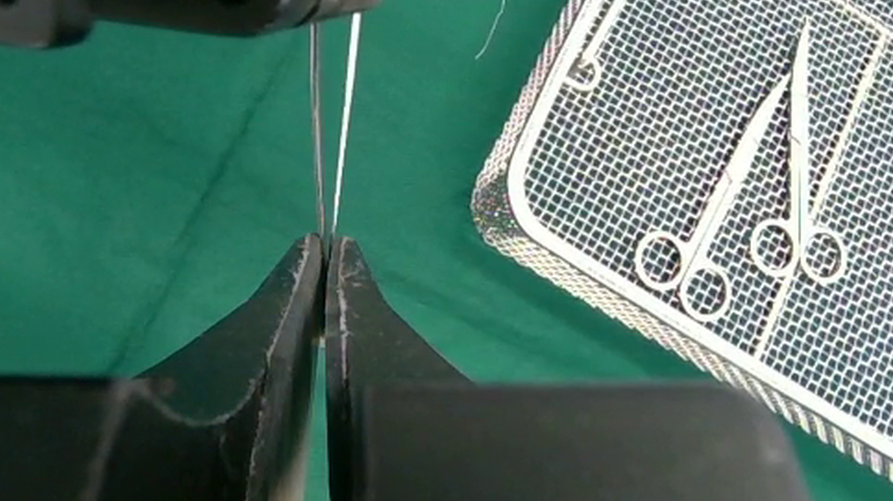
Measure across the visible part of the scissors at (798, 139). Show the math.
Actual size ~ 12.2 cm
Edges: (798, 36), (798, 267)
Apparent size = 267 - 36 = 231 px
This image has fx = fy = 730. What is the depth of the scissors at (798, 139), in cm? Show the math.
Distance = focal length * actual size / apparent size = 730 * 12.2 / 231 = 38.6 cm
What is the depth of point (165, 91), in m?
0.33
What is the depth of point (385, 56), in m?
0.35
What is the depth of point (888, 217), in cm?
37.3
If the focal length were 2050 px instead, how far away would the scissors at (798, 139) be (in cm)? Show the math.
Distance = focal length * actual size / apparent size = 2050 * 12.2 / 231 = 108.3 cm
